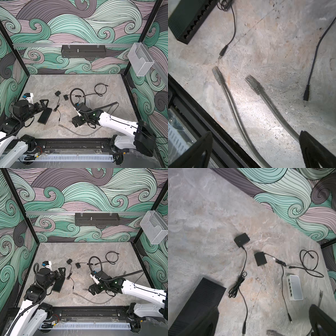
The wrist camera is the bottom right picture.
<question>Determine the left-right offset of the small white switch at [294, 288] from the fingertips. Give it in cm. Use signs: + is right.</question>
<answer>14.5</answer>
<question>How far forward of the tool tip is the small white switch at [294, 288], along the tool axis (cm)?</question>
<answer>25.6</answer>
